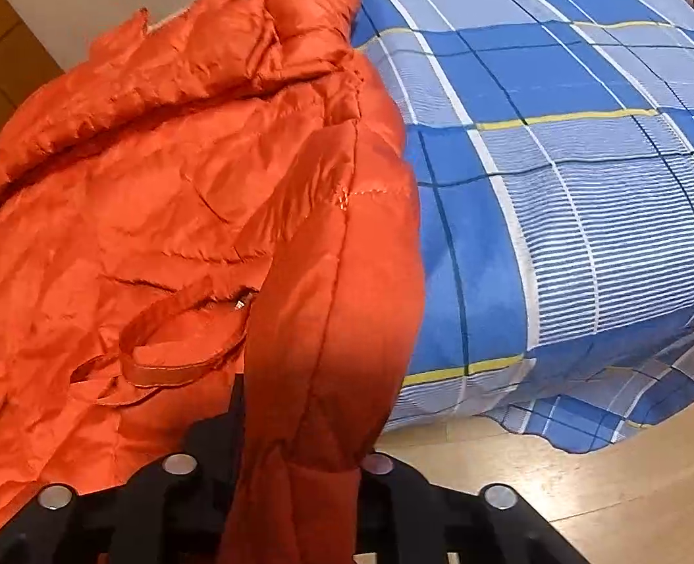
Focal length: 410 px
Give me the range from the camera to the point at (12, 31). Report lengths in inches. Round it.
Roughly 38 in from the viewpoint.

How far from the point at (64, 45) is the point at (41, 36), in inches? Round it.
Around 5 in, point to point.

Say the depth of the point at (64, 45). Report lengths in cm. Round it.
It's 120 cm away.

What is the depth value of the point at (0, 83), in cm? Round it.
Roughly 96 cm.

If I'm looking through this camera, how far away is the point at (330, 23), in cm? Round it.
The camera is 26 cm from the point at (330, 23).

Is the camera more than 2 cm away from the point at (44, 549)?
yes

